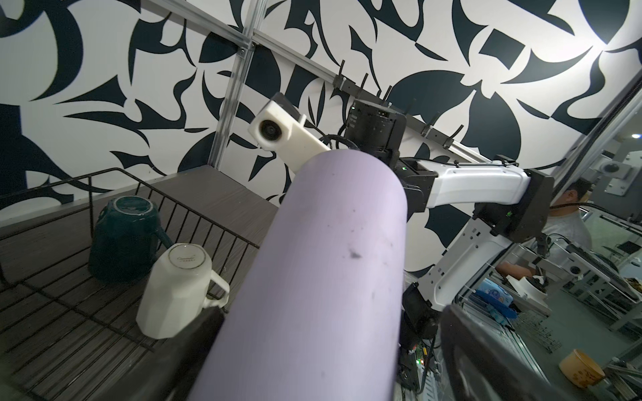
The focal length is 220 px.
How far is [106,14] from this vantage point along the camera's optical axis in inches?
15.77

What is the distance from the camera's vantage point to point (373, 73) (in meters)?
0.692

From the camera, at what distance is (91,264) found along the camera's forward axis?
33.8 centimetres

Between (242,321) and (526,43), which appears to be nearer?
(242,321)

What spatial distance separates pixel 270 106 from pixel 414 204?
21.9cm

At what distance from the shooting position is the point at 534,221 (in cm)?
37.1

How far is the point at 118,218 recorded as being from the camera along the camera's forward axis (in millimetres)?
320

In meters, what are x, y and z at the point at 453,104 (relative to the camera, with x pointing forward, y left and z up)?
(0.667, -0.369, 0.243)

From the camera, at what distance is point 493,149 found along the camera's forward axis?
2.217 feet

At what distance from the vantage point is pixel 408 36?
2.122ft

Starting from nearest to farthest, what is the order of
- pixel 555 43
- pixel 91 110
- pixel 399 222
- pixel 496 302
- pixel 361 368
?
pixel 361 368
pixel 399 222
pixel 91 110
pixel 555 43
pixel 496 302

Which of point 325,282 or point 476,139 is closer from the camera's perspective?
point 325,282

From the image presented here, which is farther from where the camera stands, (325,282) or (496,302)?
(496,302)

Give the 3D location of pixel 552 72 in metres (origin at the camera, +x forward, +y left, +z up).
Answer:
(0.597, -0.598, 0.300)

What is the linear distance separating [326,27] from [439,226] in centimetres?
70.6

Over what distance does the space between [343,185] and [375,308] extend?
5.5 centimetres

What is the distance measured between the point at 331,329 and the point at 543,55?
860 mm

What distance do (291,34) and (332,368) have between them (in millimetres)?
839

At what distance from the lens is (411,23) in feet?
2.088

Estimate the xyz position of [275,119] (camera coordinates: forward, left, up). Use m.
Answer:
(0.199, 0.048, 0.060)

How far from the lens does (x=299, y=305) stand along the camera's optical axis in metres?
0.069

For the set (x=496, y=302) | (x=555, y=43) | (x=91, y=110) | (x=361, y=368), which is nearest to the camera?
(x=361, y=368)

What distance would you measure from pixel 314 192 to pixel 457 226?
2.614 ft
